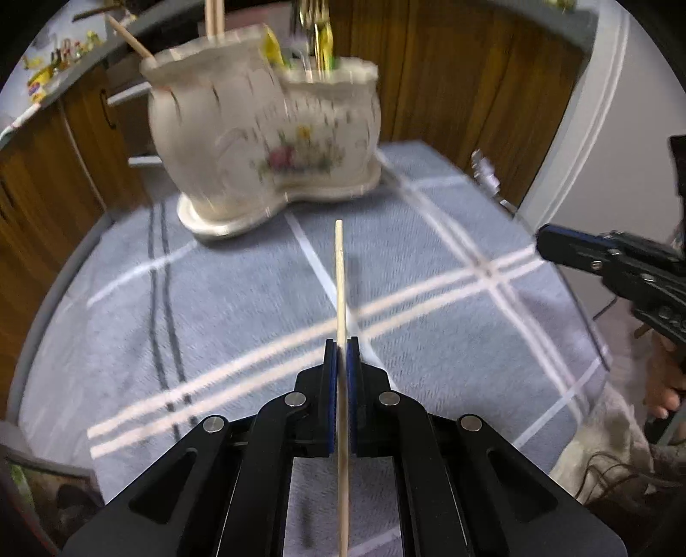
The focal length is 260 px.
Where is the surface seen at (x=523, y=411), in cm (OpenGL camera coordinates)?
(12.1, -8.7, -13.1)

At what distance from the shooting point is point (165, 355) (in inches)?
5.59

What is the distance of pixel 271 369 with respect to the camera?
14.7cm

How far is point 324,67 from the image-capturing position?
0.17m

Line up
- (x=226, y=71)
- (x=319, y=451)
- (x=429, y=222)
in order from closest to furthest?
(x=319, y=451) → (x=226, y=71) → (x=429, y=222)

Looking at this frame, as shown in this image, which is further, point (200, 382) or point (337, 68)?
point (337, 68)

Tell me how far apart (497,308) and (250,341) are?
17.8 cm

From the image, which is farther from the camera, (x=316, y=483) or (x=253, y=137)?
(x=253, y=137)

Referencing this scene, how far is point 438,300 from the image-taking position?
18.0cm

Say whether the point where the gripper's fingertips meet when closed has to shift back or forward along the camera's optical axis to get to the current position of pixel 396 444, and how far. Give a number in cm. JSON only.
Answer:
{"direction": "back", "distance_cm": 6.6}

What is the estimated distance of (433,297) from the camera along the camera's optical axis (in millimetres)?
181

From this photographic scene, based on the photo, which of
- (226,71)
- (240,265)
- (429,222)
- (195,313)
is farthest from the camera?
(429,222)

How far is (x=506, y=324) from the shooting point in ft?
0.56

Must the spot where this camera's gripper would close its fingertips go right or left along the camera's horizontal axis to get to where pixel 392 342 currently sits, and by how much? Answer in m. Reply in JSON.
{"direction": "right", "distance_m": 0.031}

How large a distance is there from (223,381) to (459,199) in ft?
0.88

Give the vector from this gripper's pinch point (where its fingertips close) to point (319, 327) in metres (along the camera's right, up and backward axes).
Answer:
(-0.015, 0.007, -0.034)

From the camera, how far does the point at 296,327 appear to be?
0.16 m

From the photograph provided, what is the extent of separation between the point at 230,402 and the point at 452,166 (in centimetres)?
33.8

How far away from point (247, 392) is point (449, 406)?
0.393 ft

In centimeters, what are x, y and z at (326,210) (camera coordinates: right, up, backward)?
(-1.5, 6.4, -22.7)

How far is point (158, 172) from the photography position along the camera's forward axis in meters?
0.59

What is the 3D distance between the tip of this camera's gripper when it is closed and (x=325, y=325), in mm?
37

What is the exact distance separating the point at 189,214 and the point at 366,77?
0.17 m

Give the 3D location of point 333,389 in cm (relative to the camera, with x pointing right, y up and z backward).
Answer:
(-0.3, -3.7, -8.7)

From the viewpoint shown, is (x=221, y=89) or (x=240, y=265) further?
(x=240, y=265)

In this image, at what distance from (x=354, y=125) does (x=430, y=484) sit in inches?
7.61

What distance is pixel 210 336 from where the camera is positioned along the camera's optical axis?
154 millimetres
